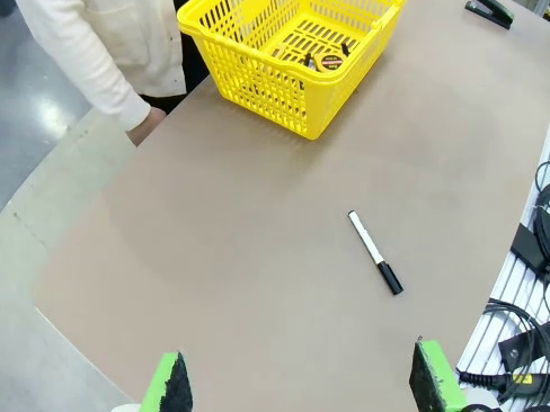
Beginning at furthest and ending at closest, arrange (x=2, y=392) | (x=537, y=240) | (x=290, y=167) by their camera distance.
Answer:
1. (x=2, y=392)
2. (x=537, y=240)
3. (x=290, y=167)

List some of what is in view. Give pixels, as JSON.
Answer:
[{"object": "round yellow tape measure", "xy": [329, 59]}]

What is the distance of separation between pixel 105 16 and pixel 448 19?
707mm

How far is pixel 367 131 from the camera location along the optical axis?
65.7 cm

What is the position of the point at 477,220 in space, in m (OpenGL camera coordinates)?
(0.316, -0.019, -0.583)

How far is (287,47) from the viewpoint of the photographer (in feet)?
2.434

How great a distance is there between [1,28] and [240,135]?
9.297 ft

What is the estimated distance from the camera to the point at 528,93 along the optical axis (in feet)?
2.299

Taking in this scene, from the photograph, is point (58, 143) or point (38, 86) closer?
point (58, 143)

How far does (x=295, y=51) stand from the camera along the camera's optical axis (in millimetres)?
737

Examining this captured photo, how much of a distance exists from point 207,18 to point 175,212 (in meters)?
0.303

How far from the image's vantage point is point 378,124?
2.177 feet

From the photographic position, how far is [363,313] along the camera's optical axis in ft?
1.737

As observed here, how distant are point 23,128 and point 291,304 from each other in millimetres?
1975

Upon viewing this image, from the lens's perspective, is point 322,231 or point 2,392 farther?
point 2,392

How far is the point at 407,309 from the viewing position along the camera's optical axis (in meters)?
0.529

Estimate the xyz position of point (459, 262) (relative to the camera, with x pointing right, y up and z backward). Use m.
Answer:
(0.272, -0.081, -0.555)

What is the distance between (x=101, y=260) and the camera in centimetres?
57.2
